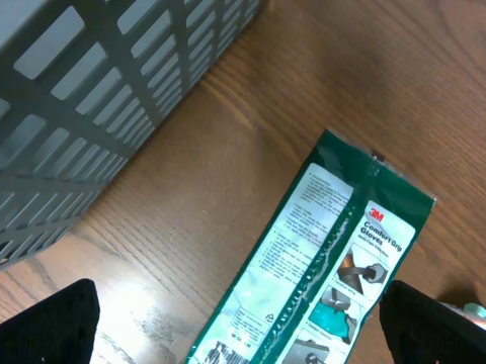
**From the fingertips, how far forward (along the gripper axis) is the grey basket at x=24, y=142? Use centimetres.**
about 5.0 centimetres

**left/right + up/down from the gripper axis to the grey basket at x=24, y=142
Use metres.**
0.082 metres left and 0.031 metres up

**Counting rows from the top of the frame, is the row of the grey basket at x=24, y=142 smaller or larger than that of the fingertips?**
smaller

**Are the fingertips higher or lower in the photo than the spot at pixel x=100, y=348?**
higher

